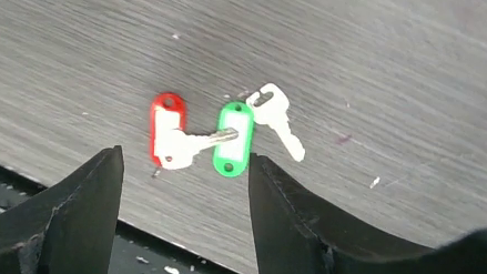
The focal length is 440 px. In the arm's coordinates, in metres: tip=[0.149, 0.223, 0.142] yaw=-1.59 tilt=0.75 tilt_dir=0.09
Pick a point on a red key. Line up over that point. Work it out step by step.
Red key: at (169, 110)
Spot straight below the gripper: (207, 114)
Offset right in the picture ≈ -0.024 m
Offset up in the picture ≈ 0.003 m
Picture right, in the arm's axes = (cos(yaw), sin(yaw)) = (cos(-1.59), sin(-1.59)) = (-0.019, -1.000)
Picture up, in the arm's axes = (-sin(yaw), cos(yaw)) = (1.000, -0.019)
Move = offset right * picture right + offset up * picture up = -0.024 * (-0.019, -1.000) + 0.003 * (1.000, -0.019) = (0.003, 0.024) m
New position = tip + move = (0.149, 0.223) + (0.003, 0.024) = (0.152, 0.247) m
Length of the move = sqrt(0.003^2 + 0.024^2) = 0.024 m
Lined up already (within 0.02 m)? 0.024 >= 0.02, so no
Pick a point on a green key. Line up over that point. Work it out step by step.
Green key: at (235, 115)
Spot straight below the gripper: (207, 114)
Offset right in the picture ≈ 0.018 m
Offset up in the picture ≈ 0.000 m
Picture right, in the arm's axes = (cos(yaw), sin(yaw)) = (cos(-1.59), sin(-1.59)) = (-0.019, -1.000)
Picture up, in the arm's axes = (-sin(yaw), cos(yaw)) = (1.000, -0.019)
Move = offset right * picture right + offset up * picture up = 0.018 * (-0.019, -1.000) + 0.000 * (1.000, -0.019) = (0.000, -0.018) m
New position = tip + move = (0.149, 0.223) + (0.000, -0.018) = (0.149, 0.205) m
Length of the move = sqrt(0.000^2 + (-0.018)^2) = 0.018 m
Lined up already (within 0.02 m)? 0.018 < 0.02, so yes
